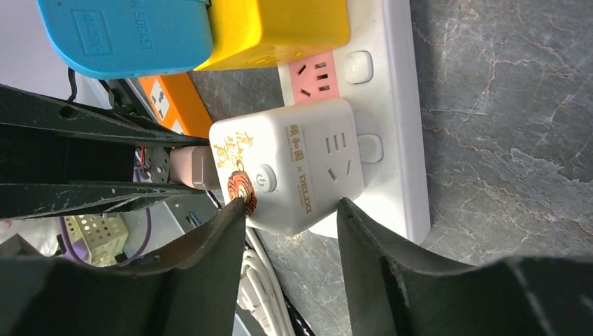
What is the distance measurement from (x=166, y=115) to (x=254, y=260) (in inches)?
7.03

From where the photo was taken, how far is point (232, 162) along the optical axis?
0.147 meters

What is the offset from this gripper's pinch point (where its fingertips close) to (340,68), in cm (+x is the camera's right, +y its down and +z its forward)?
(2.6, -7.0, 1.1)

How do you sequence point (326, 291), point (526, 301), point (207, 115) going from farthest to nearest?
point (207, 115) → point (326, 291) → point (526, 301)

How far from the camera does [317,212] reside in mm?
136

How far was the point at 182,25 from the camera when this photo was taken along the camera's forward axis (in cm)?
11.8

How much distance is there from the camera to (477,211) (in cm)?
16.1

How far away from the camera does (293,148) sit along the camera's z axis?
0.126 meters

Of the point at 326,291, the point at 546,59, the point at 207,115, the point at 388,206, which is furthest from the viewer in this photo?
the point at 207,115

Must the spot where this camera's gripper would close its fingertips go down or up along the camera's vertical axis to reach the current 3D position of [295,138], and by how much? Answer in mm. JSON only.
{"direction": "up", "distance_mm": 29}

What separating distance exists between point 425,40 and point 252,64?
0.296ft

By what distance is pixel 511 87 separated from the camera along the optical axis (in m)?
0.136

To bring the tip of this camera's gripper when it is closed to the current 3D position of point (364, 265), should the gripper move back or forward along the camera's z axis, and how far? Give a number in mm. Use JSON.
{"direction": "back", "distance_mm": 60}

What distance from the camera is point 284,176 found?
126 mm

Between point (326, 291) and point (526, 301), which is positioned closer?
point (526, 301)

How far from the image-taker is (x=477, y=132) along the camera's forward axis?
0.495 feet

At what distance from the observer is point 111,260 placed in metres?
0.746

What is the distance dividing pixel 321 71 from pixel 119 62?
0.101 metres

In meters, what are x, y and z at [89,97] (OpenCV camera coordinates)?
(-0.397, -0.138, 0.578)

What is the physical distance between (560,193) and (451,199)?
47 mm

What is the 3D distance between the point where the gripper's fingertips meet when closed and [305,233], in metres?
0.121

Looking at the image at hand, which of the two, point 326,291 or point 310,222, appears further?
point 326,291

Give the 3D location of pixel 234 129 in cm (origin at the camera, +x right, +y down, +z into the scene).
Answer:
(-2.8, -1.8, 13.9)

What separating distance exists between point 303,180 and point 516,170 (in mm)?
104

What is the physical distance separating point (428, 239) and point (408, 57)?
0.354ft

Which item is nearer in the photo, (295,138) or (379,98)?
(295,138)

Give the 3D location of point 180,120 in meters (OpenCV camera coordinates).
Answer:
(-0.114, -0.048, 0.299)
